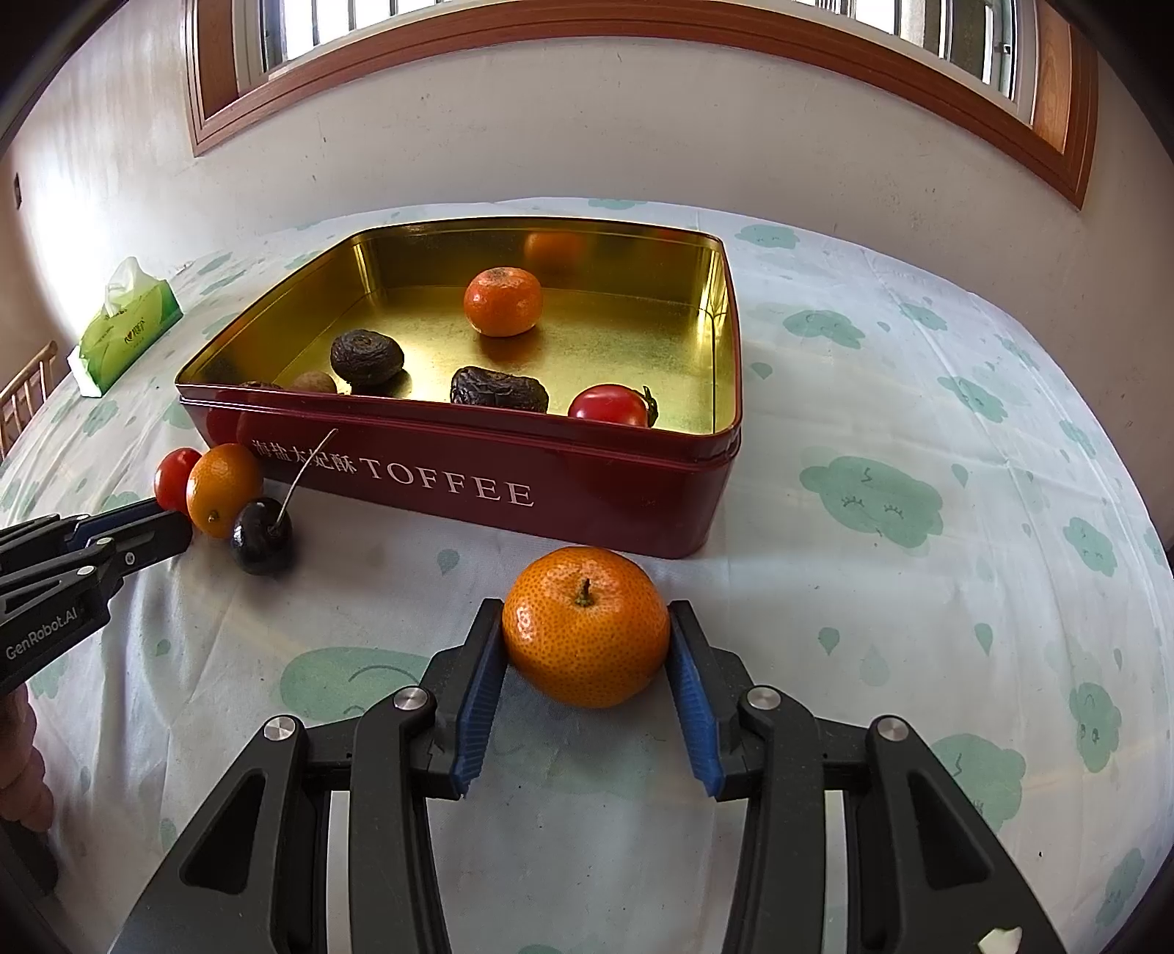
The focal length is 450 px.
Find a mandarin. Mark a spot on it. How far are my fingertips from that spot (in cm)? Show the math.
Where the fingertips would meet: pixel (590, 622), depth ≈ 12.9 cm
Mandarin: pixel (585, 626), depth ≈ 9.6 cm
Ahead = object depth − fingertip depth = 9.6 − 12.9 = -3.3 cm
Right of the fingertips ≈ -0.1 cm
Down from the fingertips ≈ -0.9 cm
Distance = √(ahead² + right² + down²) = √((-3.3)² + (-0.1)² + (-0.9)²) = 3.4 cm
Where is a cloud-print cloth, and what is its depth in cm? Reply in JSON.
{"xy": [918, 411], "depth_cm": 19.9}
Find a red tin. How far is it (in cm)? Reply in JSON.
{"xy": [513, 505], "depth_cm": 13.9}
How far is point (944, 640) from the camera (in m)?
0.118
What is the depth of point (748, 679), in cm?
8.3
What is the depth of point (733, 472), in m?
0.167
